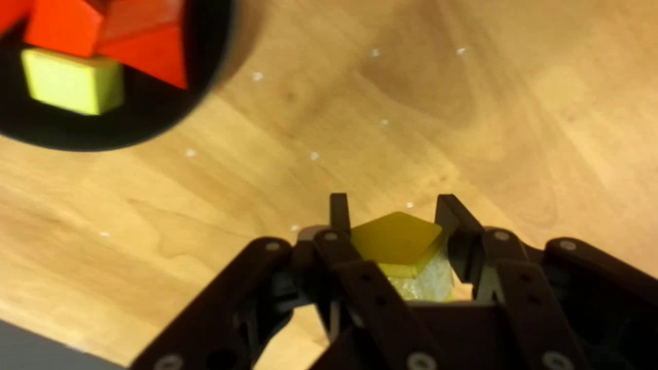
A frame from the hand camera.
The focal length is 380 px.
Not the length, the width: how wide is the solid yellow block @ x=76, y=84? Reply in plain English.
Close to 3.0 centimeters.
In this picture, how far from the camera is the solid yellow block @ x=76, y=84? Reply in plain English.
Roughly 20.4 centimeters.
